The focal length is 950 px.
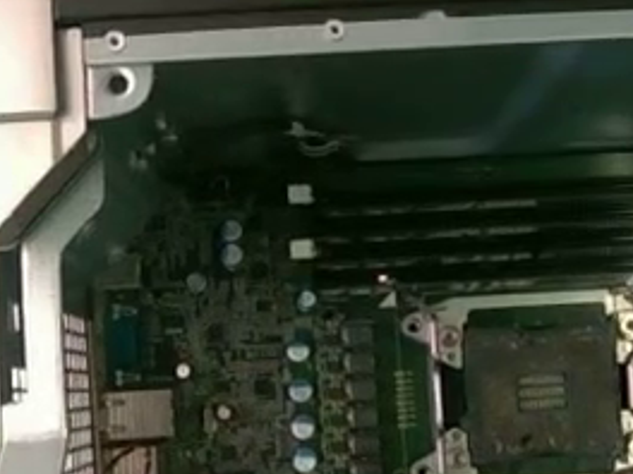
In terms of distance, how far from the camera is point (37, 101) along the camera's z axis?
0.218 meters

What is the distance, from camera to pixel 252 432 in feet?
1.162

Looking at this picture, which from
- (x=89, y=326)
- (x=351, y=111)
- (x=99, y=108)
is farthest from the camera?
(x=89, y=326)

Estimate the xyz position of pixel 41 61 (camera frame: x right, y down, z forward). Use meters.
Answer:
(-0.061, -0.039, 0.219)

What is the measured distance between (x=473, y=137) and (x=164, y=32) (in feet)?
0.542

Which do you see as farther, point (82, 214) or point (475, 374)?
point (475, 374)

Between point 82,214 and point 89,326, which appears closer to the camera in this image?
point 82,214

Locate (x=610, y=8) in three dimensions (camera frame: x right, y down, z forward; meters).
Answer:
(0.067, -0.052, 0.225)

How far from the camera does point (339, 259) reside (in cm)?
36.3

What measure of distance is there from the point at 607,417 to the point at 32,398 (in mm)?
225

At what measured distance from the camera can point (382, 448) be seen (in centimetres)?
35.4

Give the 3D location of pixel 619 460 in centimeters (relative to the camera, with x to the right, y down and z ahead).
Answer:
(11.5, 8.5, 35.3)

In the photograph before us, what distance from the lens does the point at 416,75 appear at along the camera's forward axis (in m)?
0.253

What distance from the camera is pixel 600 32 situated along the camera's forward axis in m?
0.224

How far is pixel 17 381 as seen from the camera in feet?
0.739

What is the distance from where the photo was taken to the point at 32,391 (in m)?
0.222

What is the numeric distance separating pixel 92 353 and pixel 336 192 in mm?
110

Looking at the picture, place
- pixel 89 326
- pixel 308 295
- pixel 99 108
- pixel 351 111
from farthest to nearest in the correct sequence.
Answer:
pixel 308 295 > pixel 89 326 > pixel 351 111 > pixel 99 108

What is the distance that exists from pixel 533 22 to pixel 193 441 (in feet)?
0.669

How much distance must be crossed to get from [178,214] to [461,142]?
0.110 m

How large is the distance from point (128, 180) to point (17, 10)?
0.060 metres

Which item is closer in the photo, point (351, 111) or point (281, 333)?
point (351, 111)

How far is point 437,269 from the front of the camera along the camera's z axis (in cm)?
36.5
